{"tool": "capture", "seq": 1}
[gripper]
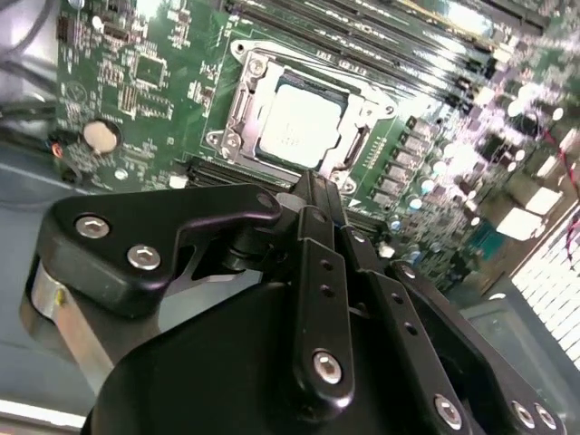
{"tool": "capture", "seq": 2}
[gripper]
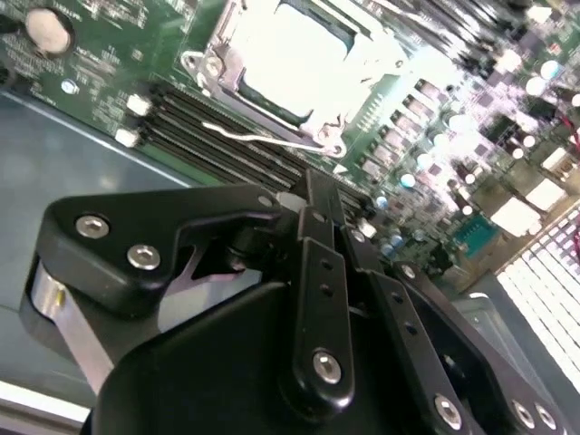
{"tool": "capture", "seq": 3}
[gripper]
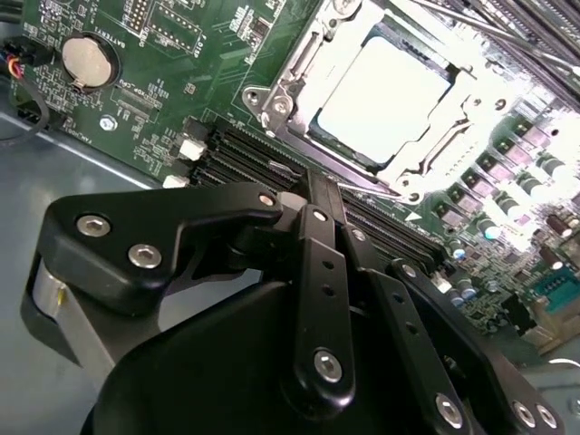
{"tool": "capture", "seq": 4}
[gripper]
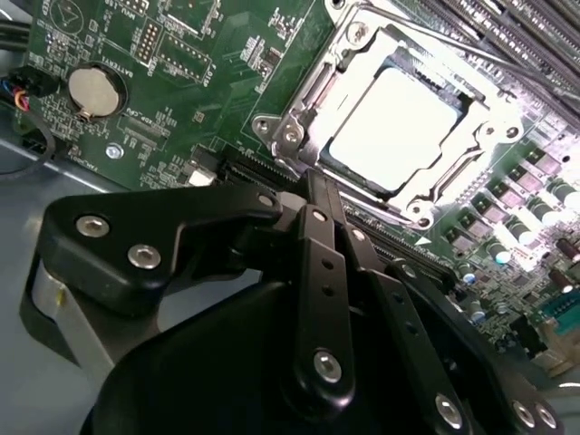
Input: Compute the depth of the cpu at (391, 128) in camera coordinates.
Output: 0.151 metres.
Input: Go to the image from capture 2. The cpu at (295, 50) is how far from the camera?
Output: 0.179 metres.
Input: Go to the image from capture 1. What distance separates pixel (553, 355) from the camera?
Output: 0.192 metres.
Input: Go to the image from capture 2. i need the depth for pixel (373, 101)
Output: 0.200 metres.
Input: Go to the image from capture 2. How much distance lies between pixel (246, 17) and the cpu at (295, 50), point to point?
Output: 0.028 metres.
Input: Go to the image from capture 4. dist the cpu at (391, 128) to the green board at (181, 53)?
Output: 0.092 metres.
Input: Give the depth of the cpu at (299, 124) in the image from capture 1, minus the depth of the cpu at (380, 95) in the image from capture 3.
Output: 0.064 metres.
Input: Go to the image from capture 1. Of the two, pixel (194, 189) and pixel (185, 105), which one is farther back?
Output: Pixel (185, 105).
